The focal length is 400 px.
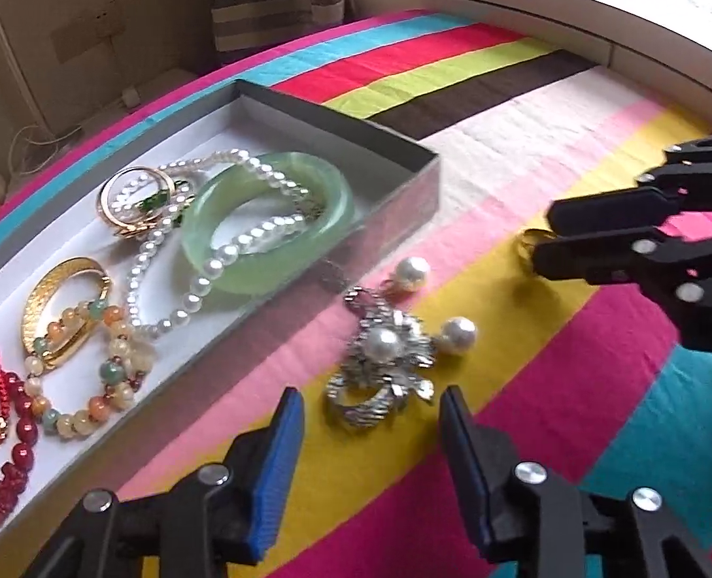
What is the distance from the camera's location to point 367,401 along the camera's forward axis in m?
0.13

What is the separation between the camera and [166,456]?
0.409 feet

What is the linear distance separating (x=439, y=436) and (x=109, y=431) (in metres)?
0.10

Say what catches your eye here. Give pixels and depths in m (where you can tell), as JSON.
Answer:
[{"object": "pearl necklace", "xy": [191, 299]}, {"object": "gold ring", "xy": [531, 242]}, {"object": "silver pearl brooch", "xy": [384, 365], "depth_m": 0.132}, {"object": "grey box", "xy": [399, 188]}, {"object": "green jade bangle", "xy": [334, 189]}]

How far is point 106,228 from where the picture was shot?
20.6 cm

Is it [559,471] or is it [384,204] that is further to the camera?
[384,204]

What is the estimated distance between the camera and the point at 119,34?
69.2 centimetres

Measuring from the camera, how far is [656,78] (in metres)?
0.27

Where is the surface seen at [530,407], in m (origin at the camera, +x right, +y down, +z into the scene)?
(0.059, 0.040, 0.123)

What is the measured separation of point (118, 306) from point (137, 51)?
92.6cm

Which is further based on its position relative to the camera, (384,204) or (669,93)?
(669,93)

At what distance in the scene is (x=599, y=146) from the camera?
0.21m

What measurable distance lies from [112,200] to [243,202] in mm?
102

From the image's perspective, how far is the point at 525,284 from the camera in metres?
0.15

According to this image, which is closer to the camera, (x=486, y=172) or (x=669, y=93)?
(x=486, y=172)

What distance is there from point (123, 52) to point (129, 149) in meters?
0.82

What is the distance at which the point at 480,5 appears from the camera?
0.37m

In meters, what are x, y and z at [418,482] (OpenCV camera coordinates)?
(0.019, 0.060, 0.114)
